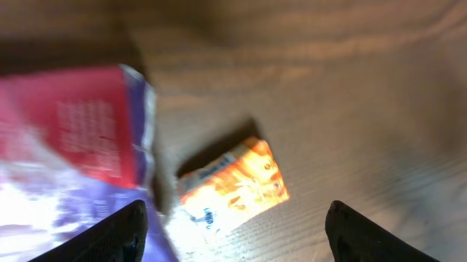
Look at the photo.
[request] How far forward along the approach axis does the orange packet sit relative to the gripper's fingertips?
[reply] 59mm
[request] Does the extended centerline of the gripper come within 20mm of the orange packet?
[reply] no
